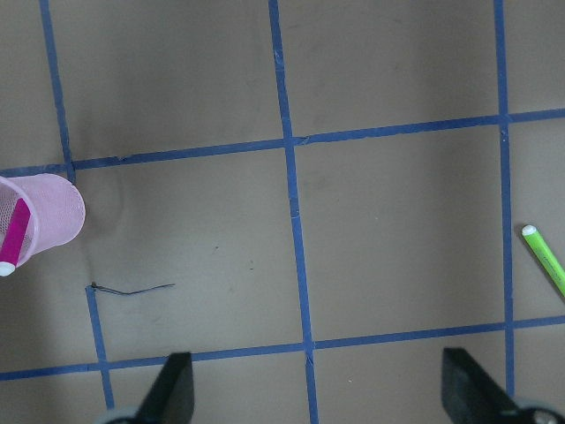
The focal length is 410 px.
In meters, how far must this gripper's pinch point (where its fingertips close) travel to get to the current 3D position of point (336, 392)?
0.373

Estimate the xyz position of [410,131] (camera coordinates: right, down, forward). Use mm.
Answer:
(138, -89, 451)

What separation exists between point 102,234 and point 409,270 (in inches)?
13.89

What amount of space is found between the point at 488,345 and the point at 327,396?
20.1 centimetres

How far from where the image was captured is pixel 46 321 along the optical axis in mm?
483

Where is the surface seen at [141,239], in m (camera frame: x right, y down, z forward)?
(-0.163, 0.032, 0.469)

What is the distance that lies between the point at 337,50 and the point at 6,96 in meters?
0.364

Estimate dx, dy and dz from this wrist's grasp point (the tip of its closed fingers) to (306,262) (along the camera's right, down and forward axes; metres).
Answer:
(0.014, 0.001, 0.312)

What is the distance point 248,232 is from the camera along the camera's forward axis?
0.467 metres

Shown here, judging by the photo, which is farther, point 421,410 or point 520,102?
point 421,410

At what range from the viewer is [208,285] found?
0.476 meters

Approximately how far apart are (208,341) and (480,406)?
1.341 feet

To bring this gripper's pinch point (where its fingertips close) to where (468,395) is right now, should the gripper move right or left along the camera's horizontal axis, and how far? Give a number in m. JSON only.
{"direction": "right", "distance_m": 0.044}

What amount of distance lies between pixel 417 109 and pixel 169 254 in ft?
1.054

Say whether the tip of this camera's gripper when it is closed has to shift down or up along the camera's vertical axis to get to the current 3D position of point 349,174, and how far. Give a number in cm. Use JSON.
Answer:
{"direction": "up", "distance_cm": 10.0}

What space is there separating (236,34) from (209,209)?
7.55 inches

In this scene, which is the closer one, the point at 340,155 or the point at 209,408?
the point at 340,155

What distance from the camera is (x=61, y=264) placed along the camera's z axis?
473mm

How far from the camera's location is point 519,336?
1.586 feet

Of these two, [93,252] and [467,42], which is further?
[93,252]

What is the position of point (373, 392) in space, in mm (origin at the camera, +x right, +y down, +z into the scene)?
(108, 217, 494)

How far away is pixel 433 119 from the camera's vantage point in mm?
449

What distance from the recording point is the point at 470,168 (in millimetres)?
456

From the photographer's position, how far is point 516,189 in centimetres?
45.9

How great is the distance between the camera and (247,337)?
484 millimetres
